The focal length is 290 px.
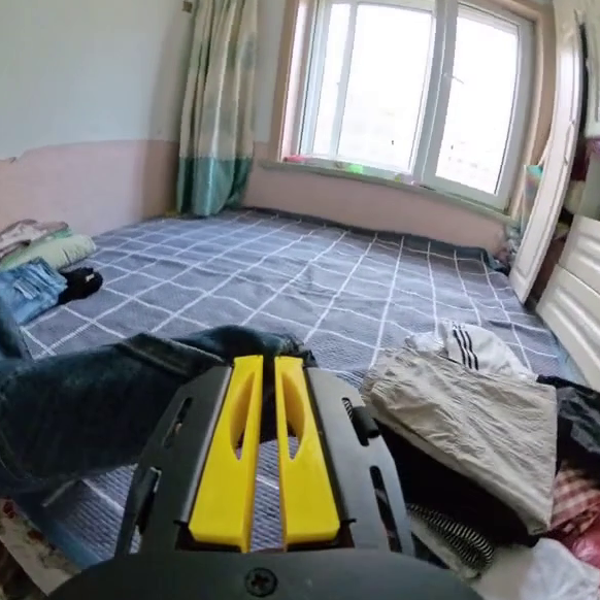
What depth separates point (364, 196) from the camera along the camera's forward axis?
1.826m

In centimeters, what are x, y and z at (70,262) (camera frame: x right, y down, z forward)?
(-96.8, -21.0, 101.3)

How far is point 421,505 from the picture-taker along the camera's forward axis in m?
0.267

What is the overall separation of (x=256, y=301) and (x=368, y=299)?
396 mm

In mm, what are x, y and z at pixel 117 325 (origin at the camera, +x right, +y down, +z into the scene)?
(-490, 49, 684)

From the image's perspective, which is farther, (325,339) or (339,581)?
(325,339)

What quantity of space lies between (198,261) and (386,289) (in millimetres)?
758

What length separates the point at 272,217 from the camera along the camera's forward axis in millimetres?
1988

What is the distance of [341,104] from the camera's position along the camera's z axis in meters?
1.900

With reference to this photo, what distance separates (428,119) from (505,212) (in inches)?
30.82

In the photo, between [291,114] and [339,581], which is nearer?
[339,581]

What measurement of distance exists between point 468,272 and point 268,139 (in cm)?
152.3

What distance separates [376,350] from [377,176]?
54.72 inches

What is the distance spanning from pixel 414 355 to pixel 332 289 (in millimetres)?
630

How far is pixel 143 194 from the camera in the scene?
1741 millimetres

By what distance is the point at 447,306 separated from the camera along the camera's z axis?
3.510 ft

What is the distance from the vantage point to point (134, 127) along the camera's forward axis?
1.499 meters

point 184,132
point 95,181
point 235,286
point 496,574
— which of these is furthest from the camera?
point 184,132

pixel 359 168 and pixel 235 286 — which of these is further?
pixel 359 168

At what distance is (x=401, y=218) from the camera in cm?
180.3

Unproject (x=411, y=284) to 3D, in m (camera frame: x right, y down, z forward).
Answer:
(0.489, -0.082, 1.234)

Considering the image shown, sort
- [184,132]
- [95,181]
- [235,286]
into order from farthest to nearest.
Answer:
[184,132]
[95,181]
[235,286]

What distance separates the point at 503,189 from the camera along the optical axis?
5.412 feet
